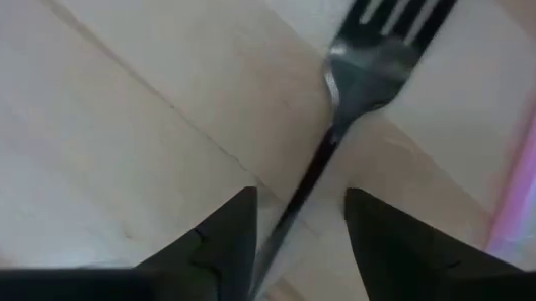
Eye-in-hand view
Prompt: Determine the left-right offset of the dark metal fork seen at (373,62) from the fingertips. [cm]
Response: Right by 2.0 centimetres

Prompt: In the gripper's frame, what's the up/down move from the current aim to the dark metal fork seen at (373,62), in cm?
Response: Up by 4.4 centimetres

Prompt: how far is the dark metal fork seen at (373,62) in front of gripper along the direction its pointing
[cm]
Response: Approx. 0.7 centimetres

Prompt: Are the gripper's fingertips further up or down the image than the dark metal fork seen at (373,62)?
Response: Down

